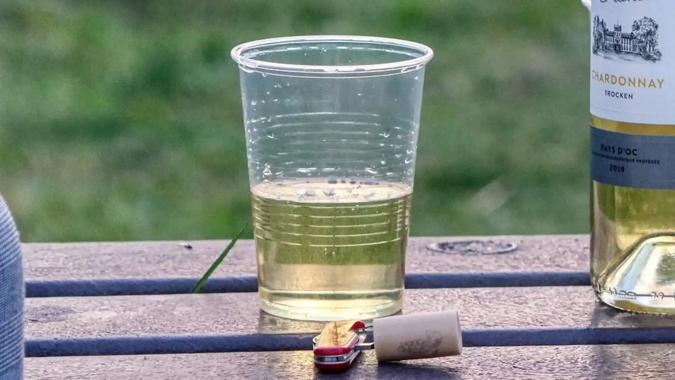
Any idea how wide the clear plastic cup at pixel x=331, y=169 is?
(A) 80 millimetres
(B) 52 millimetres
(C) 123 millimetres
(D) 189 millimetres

(A)

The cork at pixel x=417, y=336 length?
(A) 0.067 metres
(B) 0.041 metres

(B)

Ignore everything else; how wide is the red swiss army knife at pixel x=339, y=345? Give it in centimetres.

2.1 centimetres.

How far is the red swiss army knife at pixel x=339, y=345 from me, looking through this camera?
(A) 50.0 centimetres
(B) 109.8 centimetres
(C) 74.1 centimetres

(C)

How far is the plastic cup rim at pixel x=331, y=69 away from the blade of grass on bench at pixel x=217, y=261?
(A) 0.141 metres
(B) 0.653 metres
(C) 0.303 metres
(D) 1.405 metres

(A)

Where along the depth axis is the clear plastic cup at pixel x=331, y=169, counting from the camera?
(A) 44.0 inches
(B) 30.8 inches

(B)

